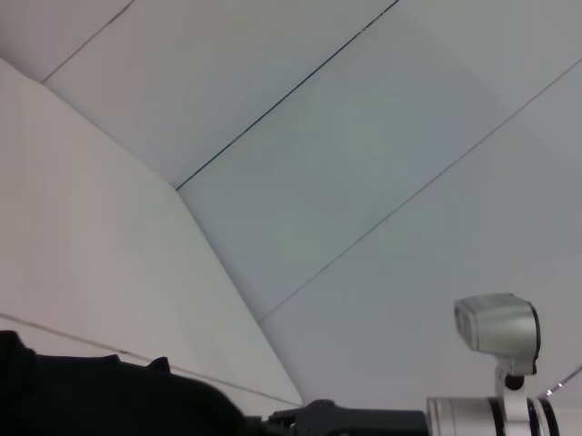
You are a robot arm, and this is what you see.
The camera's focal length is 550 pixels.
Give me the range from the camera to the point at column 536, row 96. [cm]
97.9 centimeters
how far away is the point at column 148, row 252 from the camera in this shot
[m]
0.804 meters
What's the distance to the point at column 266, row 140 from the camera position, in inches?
46.9 inches
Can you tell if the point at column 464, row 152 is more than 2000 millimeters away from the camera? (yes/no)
No
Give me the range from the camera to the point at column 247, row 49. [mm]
1066 millimeters
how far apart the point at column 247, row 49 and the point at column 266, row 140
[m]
0.202 meters
